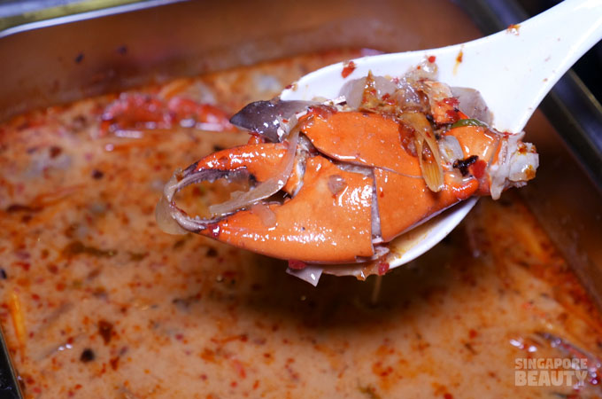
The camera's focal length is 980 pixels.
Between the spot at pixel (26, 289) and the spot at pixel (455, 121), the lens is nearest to the spot at pixel (455, 121).
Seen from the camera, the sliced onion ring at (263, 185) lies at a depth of 29.9 cm.
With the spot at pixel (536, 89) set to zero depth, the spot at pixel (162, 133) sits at 9.5 cm.
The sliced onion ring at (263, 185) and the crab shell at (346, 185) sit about 2.5 cm from each other.
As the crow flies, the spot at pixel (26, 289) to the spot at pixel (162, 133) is 9.6 cm.
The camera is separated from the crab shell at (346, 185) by 29.7 cm.
